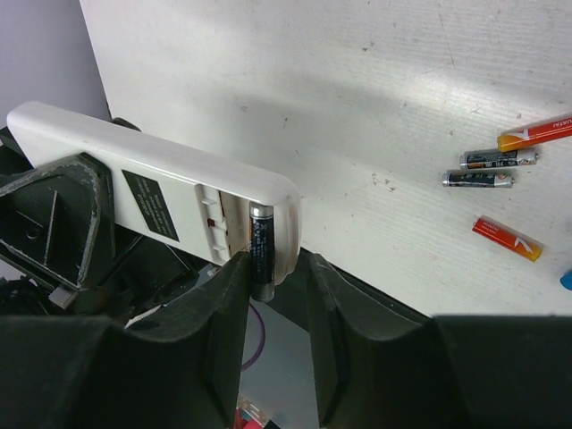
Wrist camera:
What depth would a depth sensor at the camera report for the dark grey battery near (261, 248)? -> 128 millimetres
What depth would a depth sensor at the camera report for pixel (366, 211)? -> 313 millimetres
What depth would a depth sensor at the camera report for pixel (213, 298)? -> 90 millimetres
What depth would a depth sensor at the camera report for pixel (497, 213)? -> 241 millimetres
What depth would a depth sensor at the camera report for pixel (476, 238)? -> 259 millimetres
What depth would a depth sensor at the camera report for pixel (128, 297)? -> 340 millimetres
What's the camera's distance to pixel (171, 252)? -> 400 millimetres
